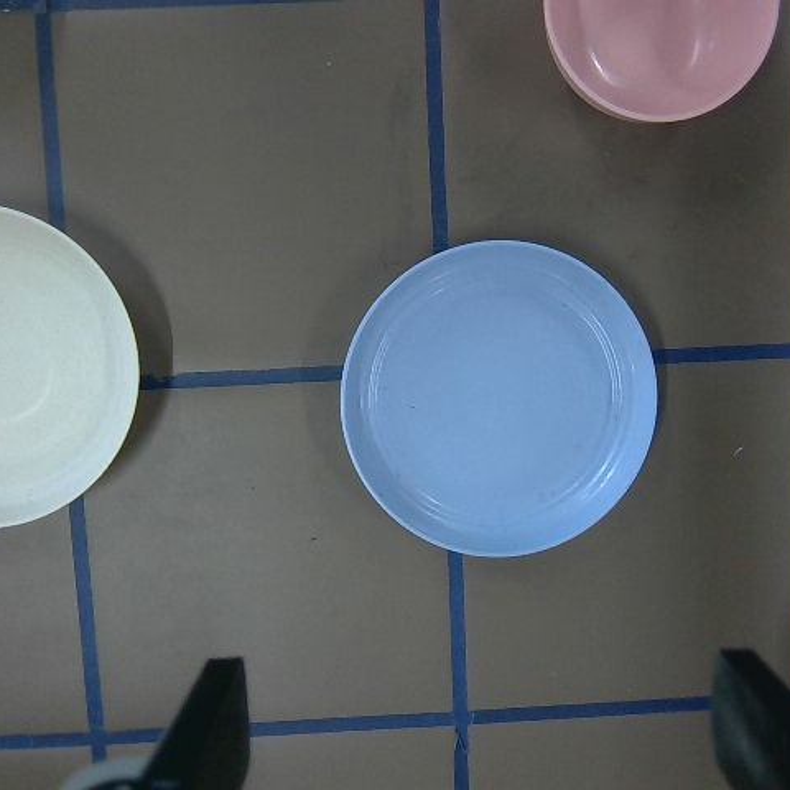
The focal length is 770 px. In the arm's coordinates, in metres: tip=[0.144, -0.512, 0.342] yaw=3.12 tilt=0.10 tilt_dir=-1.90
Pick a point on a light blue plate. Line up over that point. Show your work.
Light blue plate: pixel (501, 374)
Where the gripper would land: (424, 473)
Error right in the image ≈ 0.052 m
Error up in the image ≈ 0.064 m
Image right, in the arm's axes = (cos(yaw), sin(yaw)) = (cos(3.12), sin(3.12)) = (-1.000, 0.022)
Image up, in the arm's axes = (-sin(yaw), cos(yaw)) = (-0.022, -1.000)
Move = error right × image right + error up × image up = 0.052 × (-1.000, 0.022) + 0.064 × (-0.022, -1.000) = (-0.053, -0.063) m
Target = tip + move = (0.144, -0.512) + (-0.053, -0.063) = (0.091, -0.575) m
Length of the move = √((-0.053)² + (-0.063)²) = 0.082 m
Lined up already (within 0.02 m)? 0.082 ≥ 0.02, so no
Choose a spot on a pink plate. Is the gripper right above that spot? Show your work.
Pink plate: pixel (642, 58)
Where the gripper would land: (424, 473)
Error right in the image ≈ 0.143 m
Error up in the image ≈ 0.261 m
Image right, in the arm's axes = (cos(yaw), sin(yaw)) = (cos(3.12), sin(3.12)) = (-1.000, 0.022)
Image up, in the arm's axes = (-sin(yaw), cos(yaw)) = (-0.022, -1.000)
Move = error right × image right + error up × image up = 0.143 × (-1.000, 0.022) + 0.261 × (-0.022, -1.000) = (-0.149, -0.258) m
Target = tip + move = (0.144, -0.512) + (-0.149, -0.258) = (-0.005, -0.770) m
Length of the move = √((-0.149)² + (-0.258)²) = 0.298 m
Lined up (within 0.02 m)? 0.298 ≥ 0.02, so no
